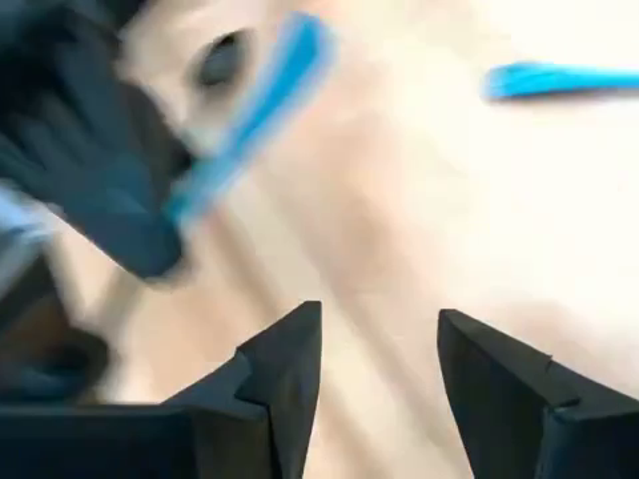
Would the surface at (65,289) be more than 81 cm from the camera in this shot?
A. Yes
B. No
B
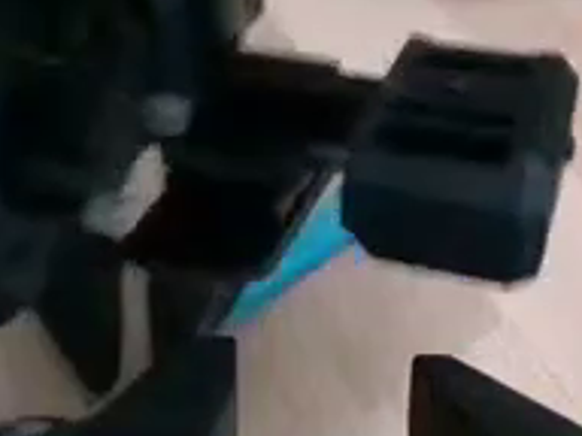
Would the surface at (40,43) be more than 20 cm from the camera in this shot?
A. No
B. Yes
A
